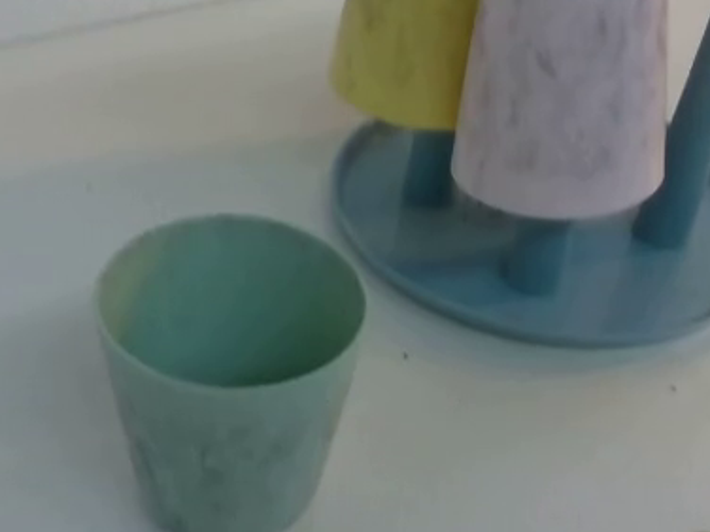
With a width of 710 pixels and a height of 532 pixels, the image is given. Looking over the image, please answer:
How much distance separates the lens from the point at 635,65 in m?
0.374

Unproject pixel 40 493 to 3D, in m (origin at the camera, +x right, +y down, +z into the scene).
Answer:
(-0.100, 0.073, 0.357)

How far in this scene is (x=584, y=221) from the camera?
1.599 ft

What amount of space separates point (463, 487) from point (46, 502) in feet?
0.442

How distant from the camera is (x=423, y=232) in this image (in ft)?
1.557

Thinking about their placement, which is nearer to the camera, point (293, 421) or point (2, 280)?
point (293, 421)

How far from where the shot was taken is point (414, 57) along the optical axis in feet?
1.373

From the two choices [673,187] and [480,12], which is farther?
[673,187]

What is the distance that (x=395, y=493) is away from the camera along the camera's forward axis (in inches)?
14.43

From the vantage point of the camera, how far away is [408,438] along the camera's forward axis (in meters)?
0.386

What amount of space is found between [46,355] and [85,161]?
124 millimetres

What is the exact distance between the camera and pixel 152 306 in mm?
334

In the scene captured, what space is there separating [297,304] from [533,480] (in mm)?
102

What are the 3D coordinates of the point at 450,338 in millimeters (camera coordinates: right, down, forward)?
(36, 28, 427)

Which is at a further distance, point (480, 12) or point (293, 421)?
point (480, 12)

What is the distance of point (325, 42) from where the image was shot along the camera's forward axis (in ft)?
1.973

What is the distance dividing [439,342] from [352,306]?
110 mm
